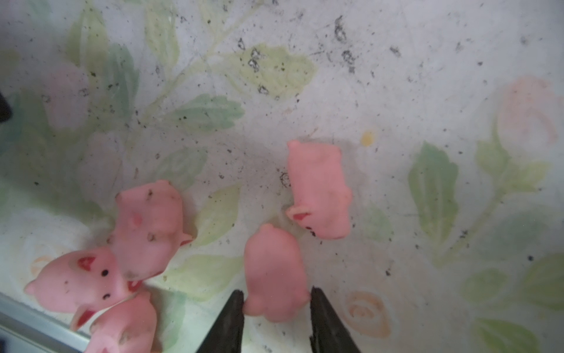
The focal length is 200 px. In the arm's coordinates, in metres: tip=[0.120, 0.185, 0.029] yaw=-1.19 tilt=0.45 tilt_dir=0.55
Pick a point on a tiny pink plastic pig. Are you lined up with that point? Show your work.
Tiny pink plastic pig: at (275, 271)
Spot straight below the gripper: (274, 300)
Offset right in the image: about 0.001 m
Offset up in the image: about 0.013 m
Image right, in the arm's axes = (cos(yaw), sin(yaw)) = (cos(-1.19), sin(-1.19)) = (0.372, -0.928)
Image up, in the arm's axes = (-sin(yaw), cos(yaw)) = (0.928, 0.372)
Move = offset right * image right + offset up * image up = 0.001 * (0.372, -0.928) + 0.013 * (0.928, 0.372) = (0.012, 0.004) m
Goal = tip + move = (0.120, 0.185) + (0.012, 0.004) = (0.132, 0.189) m
Distance to move = sqrt(0.012^2 + 0.004^2) = 0.013 m
Lined up (within 0.02 m)? 0.013 < 0.02, so yes
